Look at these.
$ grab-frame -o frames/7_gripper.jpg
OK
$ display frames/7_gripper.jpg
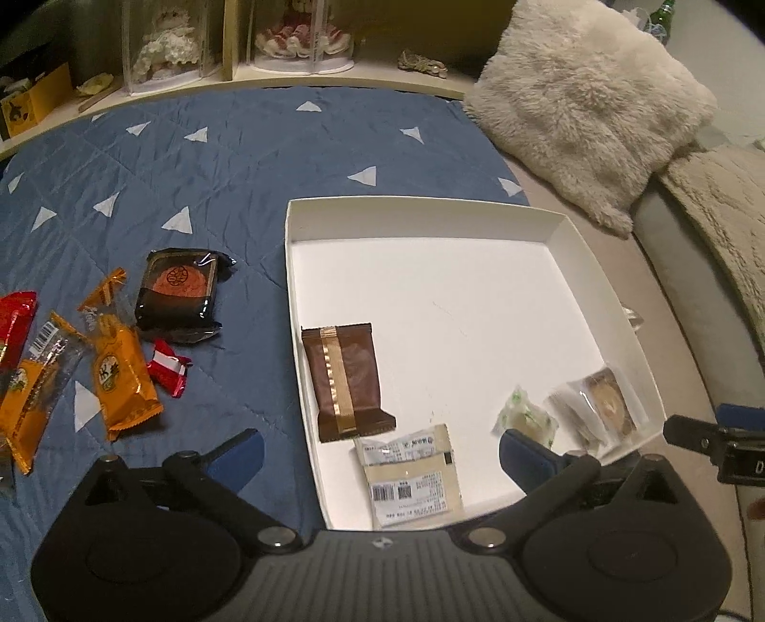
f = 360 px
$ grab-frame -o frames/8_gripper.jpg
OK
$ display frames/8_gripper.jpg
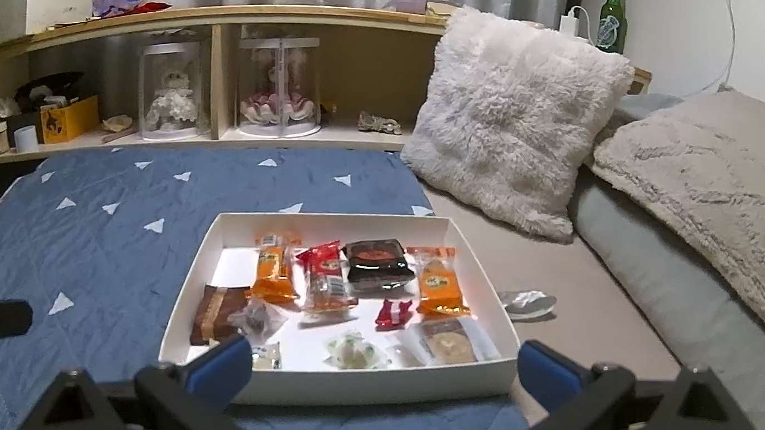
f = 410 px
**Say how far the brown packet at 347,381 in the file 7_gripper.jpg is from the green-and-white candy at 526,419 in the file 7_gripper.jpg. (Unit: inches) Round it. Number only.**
6

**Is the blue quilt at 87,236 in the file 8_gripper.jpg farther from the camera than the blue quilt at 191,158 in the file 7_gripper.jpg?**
yes

